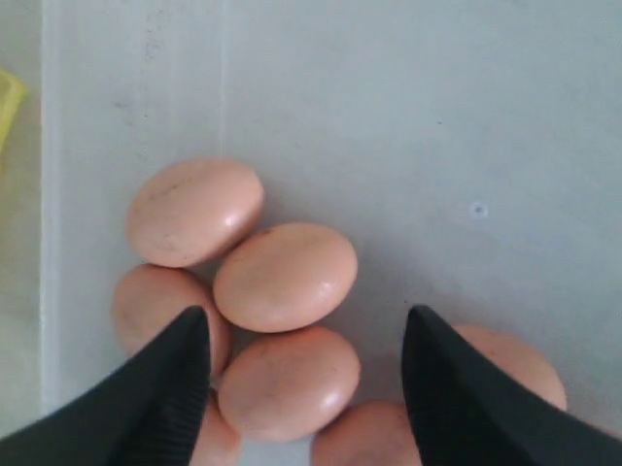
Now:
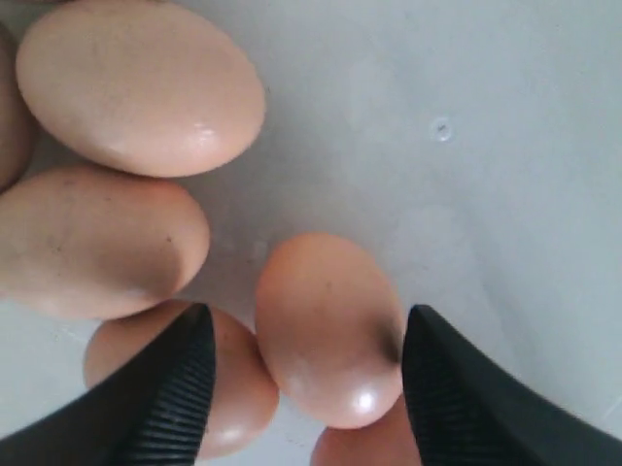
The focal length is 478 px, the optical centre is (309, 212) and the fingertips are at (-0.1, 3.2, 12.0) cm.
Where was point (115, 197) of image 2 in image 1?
[292, 350]
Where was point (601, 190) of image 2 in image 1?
out of view
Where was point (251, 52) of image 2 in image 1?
[331, 224]
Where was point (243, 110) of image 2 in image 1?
[341, 260]
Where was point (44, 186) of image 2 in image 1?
[249, 359]
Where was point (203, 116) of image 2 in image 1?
[321, 278]
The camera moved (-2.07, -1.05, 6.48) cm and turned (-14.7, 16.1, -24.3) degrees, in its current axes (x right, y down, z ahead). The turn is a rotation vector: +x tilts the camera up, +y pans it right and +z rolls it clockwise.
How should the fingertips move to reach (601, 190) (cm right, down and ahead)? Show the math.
Same point in image 1: out of view, so can't triangulate
Depth by eye ~ 15.4 cm
Right of the camera = (x - centre x) * depth / focal length = (601 - 309) * 15.4 / 478 = 9.4 cm
Down from the camera = (y - centre y) * depth / focal length = (190 - 212) * 15.4 / 478 = -0.7 cm
Offset = (right, down, depth) - fingertips = (9.4, -0.7, 15.4) - (-0.1, 3.2, 12.0) = (9.5, -3.9, 3.4) cm
Between the fingers? no
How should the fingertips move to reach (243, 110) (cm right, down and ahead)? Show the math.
Same point in image 1: (341, 260)
Lens distortion: small
Without the rotation = (341, 260) rotated by (14.7, -16.1, 24.3) degrees = (211, 119)
Parallax in x = 211 - 243 = -32 px
Pixels from centre = 211 - 309 = -98 px
Depth = (focal length * move right - pixels from centre * move ahead) / parallax = (478 * (-2.07) - (-98) * 6.48) / (-32) = (-989.46 - (-635.04)) / (-32) = -354.42 / (-32) = 11.1 cm
Right of the camera = (x - centre x) * depth / focal length = (243 - 309) * 11.1 / 478 = -1.5 cm
Down from the camera = (y - centre y) * depth / focal length = (110 - 212) * 11.1 / 478 = -2.4 cm
Offset = (right, down, depth) - fingertips = (-1.5, -2.4, 11.1) - (-0.1, 3.2, 12.0) = (-1.4, -5.6, -0.9) cm
Between the fingers? no
